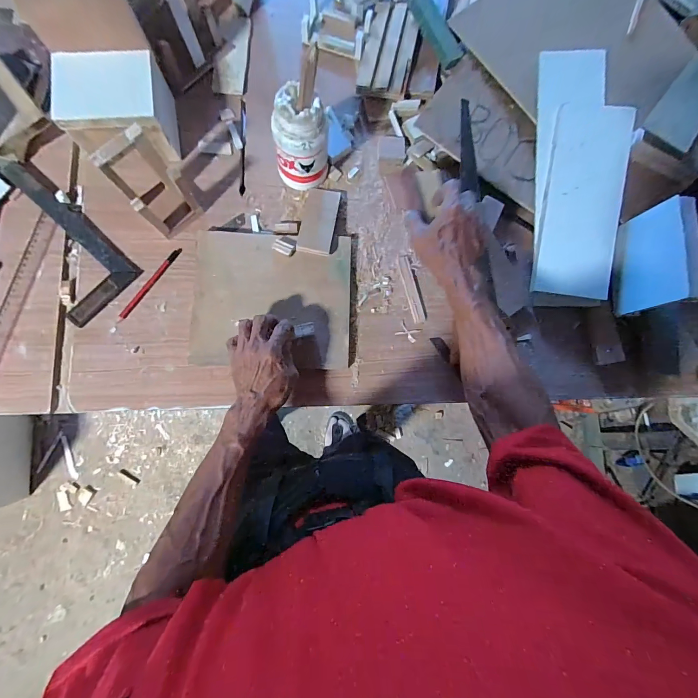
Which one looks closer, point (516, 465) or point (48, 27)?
point (516, 465)

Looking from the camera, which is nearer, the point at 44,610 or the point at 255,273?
the point at 255,273

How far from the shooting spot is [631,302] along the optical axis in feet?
1.79

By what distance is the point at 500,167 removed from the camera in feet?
1.92

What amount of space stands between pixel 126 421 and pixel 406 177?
122.0 cm

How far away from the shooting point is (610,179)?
0.55 m

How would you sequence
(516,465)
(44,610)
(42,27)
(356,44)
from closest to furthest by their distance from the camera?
1. (516,465)
2. (42,27)
3. (356,44)
4. (44,610)

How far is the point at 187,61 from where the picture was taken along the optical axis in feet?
1.83

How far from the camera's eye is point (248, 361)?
43.9 centimetres

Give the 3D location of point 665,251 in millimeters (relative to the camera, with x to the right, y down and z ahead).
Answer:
(451, -138, 493)

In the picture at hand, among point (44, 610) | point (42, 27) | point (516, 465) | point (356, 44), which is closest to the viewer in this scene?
point (516, 465)

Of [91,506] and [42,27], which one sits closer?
[42,27]

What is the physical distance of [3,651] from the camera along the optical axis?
112.8 centimetres

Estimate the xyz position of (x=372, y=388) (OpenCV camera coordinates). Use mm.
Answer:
(36, 62, 538)

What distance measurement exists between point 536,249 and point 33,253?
0.78 meters

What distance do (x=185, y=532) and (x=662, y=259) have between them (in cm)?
70.4

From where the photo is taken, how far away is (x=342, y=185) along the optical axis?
58.0 cm

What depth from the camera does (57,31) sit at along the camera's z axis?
439 millimetres

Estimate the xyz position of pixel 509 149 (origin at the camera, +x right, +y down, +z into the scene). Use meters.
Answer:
(0.275, -0.341, 0.593)

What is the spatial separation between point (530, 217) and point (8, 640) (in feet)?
6.32

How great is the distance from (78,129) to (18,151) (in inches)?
5.40

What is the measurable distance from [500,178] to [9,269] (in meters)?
0.78

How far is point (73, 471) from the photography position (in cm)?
118.2
